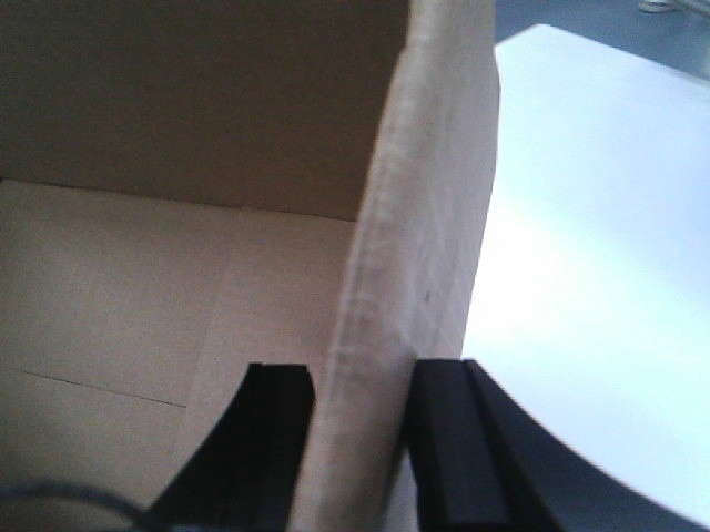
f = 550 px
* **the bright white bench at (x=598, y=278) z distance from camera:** 0.54 meters
